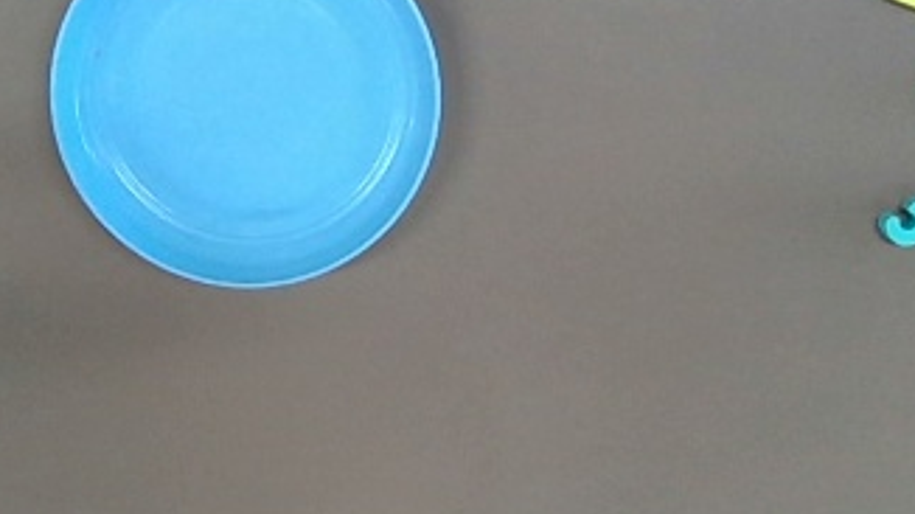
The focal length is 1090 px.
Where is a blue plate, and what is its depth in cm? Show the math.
Position in the image: (245, 94)
Edges: (51, 94), (439, 94)
Apparent span = 439 - 51 = 388 px
Real span: about 19.6 cm
Depth = focal length * real span / apparent span = 1090 * 19.6 / 388 = 55.1 cm
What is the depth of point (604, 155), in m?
0.573
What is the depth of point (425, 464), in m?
0.612
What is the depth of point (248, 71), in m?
0.566
